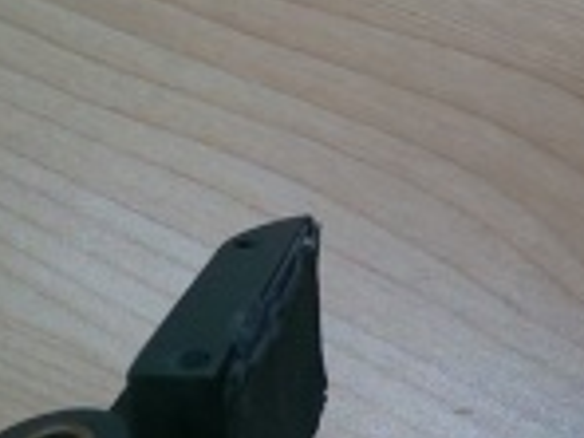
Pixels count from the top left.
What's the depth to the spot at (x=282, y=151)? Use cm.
16.5 centimeters
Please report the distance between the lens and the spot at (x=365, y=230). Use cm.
15.2 centimeters
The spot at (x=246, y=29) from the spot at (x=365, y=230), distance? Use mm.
57 millimeters
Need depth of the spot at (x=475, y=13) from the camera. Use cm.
17.4 centimeters
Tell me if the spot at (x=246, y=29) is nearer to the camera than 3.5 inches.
No
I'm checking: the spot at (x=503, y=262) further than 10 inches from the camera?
No
